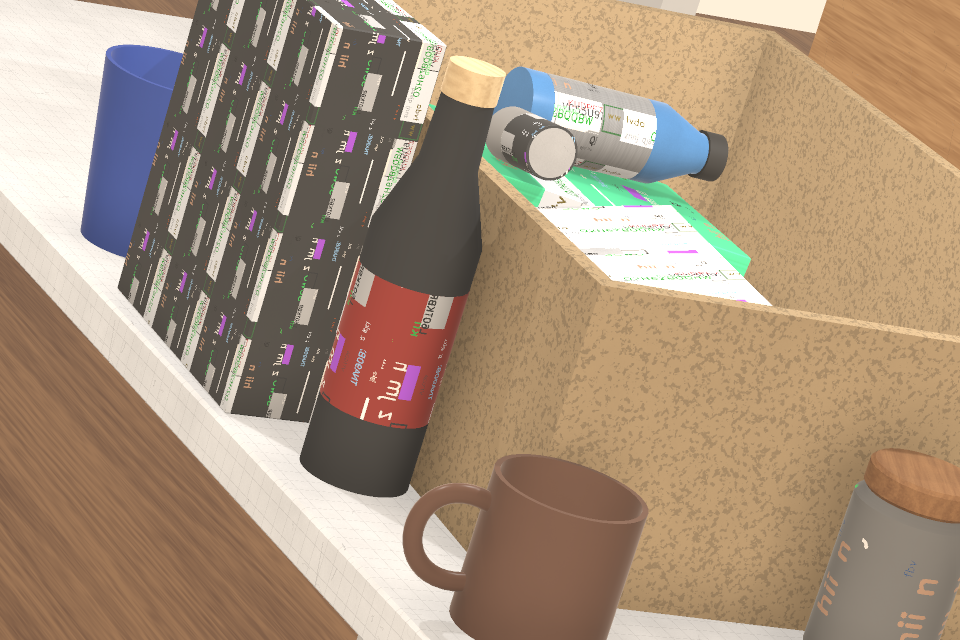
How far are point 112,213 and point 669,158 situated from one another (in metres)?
0.346

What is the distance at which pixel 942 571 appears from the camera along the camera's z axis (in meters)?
1.989

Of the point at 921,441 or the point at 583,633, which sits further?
the point at 921,441

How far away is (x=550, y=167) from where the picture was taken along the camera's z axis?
2292 millimetres

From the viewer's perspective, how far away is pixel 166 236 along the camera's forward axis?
86.96 inches

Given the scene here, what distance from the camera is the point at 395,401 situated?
6.708 ft

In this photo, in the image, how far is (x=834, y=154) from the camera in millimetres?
2509

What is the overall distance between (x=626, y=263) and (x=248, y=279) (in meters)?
0.221

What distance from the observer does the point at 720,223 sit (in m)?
2.628

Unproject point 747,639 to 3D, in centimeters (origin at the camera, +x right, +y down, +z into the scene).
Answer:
(13.8, 16.4, 202.6)

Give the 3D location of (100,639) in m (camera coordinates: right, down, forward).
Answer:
(-0.384, 0.324, 3.989)

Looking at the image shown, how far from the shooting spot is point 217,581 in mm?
4226

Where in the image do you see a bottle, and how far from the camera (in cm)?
[618, 128], 238.5 cm

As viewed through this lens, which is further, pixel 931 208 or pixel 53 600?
pixel 53 600

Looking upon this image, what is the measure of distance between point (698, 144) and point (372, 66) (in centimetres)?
40.3

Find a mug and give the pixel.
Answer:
(535, 550)

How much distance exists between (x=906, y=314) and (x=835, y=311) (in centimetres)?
8.3

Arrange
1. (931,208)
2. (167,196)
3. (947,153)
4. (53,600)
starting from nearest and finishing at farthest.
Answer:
(167,196) → (931,208) → (53,600) → (947,153)

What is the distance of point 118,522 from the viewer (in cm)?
430.2
